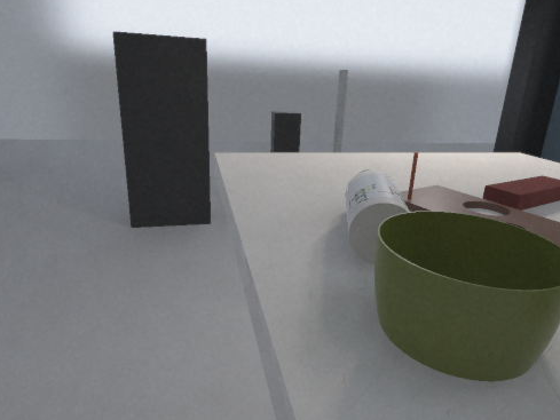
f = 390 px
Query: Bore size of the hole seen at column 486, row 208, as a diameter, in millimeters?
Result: 48
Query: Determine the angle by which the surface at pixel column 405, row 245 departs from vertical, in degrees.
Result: 5
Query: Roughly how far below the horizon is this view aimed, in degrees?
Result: 20
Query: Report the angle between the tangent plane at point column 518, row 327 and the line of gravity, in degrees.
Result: 4
